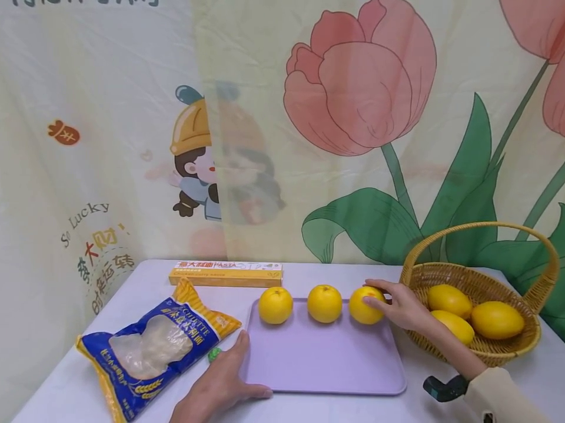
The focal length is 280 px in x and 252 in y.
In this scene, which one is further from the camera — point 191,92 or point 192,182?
point 192,182

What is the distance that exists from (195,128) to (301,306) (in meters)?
0.506

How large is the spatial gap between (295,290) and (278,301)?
133 mm

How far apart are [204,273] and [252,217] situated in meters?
0.197

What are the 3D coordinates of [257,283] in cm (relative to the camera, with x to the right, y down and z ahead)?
(-6.3, 20.2, 70.0)

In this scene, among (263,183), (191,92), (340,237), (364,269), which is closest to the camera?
(191,92)

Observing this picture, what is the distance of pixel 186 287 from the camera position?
0.621 metres

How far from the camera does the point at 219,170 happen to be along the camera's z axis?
64.8cm

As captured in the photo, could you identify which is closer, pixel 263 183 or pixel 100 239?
pixel 263 183

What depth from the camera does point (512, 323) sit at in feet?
1.675

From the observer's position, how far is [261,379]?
1.593 ft

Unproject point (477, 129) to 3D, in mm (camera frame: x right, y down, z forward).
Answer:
(404, -188, 558)

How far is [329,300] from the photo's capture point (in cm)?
57.6

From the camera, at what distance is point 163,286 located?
2.330ft

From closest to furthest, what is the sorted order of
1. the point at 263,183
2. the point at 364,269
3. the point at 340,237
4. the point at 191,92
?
the point at 191,92
the point at 263,183
the point at 340,237
the point at 364,269

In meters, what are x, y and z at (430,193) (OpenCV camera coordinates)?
(0.358, -0.048, 0.657)

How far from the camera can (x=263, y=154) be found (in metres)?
0.617

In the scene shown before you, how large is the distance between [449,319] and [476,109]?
46.1 centimetres

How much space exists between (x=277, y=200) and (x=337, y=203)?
14.7 cm

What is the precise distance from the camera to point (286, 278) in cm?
73.1

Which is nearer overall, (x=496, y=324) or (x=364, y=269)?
(x=496, y=324)

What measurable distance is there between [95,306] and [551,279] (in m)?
0.974

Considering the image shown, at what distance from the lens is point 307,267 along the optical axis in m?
0.782
